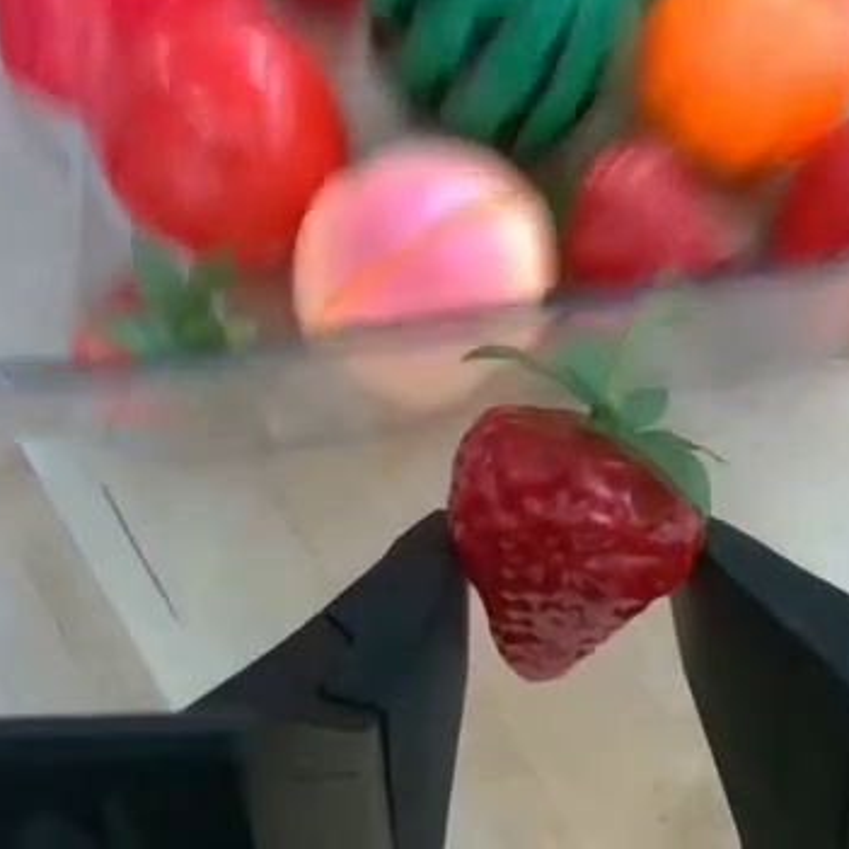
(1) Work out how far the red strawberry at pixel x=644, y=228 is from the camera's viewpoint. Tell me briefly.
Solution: The camera sees the red strawberry at pixel x=644, y=228 at a depth of 16.6 centimeters.
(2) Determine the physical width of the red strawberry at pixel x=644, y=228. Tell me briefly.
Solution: For the red strawberry at pixel x=644, y=228, the width is 3.0 centimeters.
